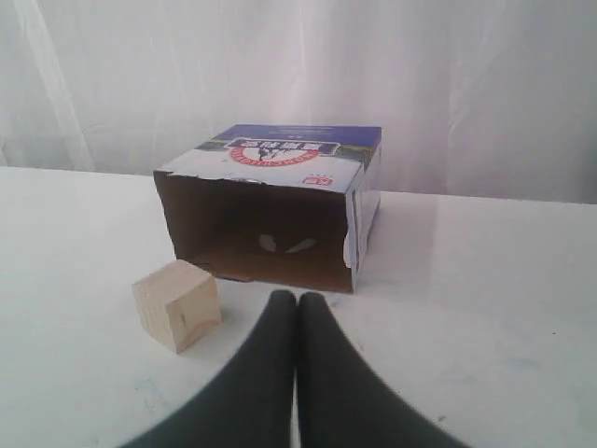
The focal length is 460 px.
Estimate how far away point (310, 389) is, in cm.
7.7
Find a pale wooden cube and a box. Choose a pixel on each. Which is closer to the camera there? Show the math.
Pale wooden cube: pixel (174, 298), depth ≈ 45.4 cm
Box: pixel (274, 204), depth ≈ 74.0 cm
Comparison: 45.4 < 74.0
Answer: pale wooden cube
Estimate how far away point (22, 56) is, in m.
0.982
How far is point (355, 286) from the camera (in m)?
0.549
